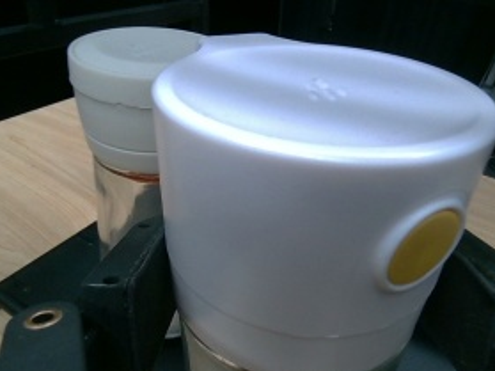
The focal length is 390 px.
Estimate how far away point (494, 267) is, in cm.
7.1
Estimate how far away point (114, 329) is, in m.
0.067
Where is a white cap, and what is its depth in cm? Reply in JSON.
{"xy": [117, 57], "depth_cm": 12.3}
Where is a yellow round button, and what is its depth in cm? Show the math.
Pixel: (424, 247)
Edge pixels: (390, 280), (458, 213)
Apparent size = √((458 - 390)² + (280 - 213)²) = 95 px
Physical size ≈ 1.2 cm
Depth = focal length × physical size / apparent size = 390 × 1.2 / 95 = 4.9 cm
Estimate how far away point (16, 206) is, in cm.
28.8
